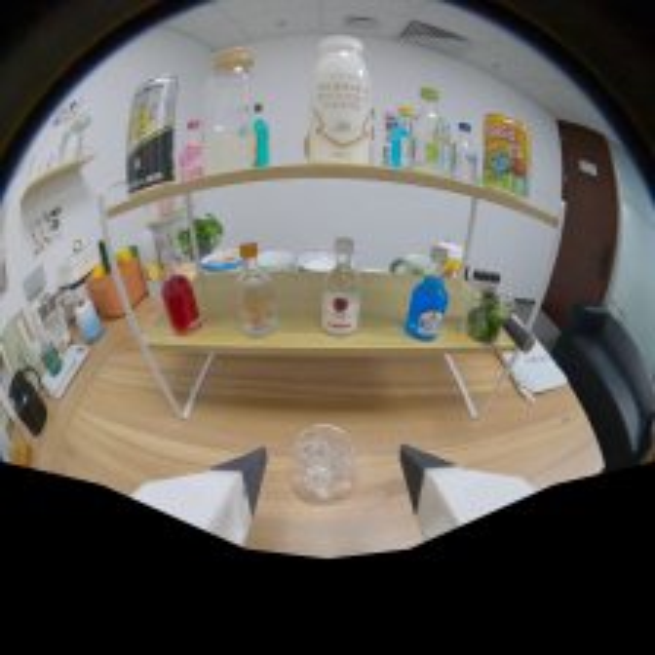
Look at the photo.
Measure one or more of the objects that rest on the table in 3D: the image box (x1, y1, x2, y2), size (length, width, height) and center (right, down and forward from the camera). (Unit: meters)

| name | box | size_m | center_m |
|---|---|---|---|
| clear glass cup | [289, 424, 357, 503] | [0.075, 0.072, 0.078] | [-0.006, 0.163, 0.264] |

